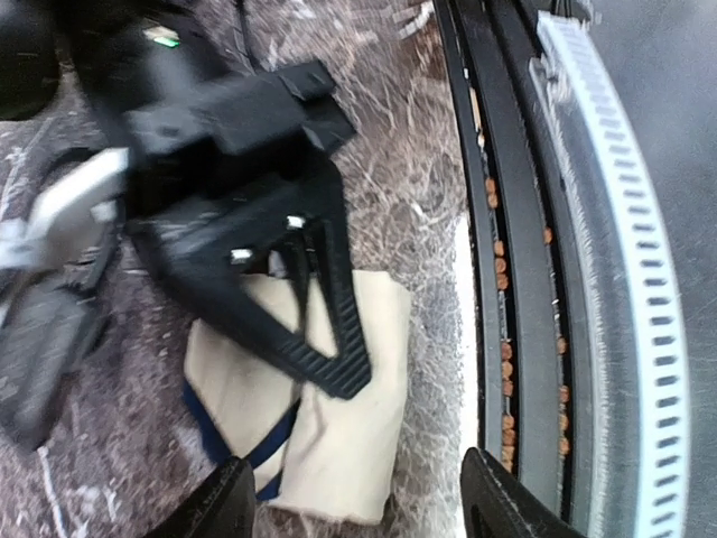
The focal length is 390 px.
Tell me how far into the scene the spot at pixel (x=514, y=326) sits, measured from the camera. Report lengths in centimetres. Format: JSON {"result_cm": 17.0}
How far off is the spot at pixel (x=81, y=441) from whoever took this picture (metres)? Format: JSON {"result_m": 0.156}
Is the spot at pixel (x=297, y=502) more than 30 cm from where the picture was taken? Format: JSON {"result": false}
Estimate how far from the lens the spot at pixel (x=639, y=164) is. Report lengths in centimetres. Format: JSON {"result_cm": 19.0}
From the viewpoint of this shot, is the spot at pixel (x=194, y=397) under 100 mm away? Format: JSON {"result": false}
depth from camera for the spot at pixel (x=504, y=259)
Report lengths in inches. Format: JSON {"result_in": 7.1}
